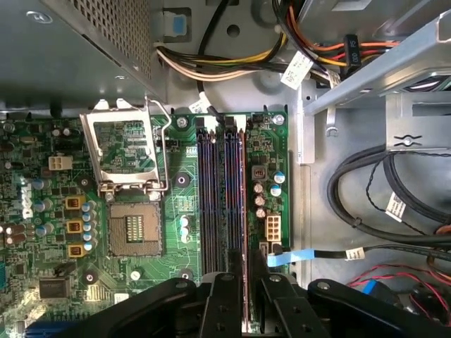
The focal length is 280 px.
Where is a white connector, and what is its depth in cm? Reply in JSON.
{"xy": [273, 227], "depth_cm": 20.2}
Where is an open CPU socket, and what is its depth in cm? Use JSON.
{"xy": [134, 225], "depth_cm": 21.3}
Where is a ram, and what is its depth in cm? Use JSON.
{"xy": [244, 212], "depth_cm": 19.4}
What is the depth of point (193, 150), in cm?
21.0
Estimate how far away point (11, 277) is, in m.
0.218
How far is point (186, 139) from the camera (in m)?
0.210
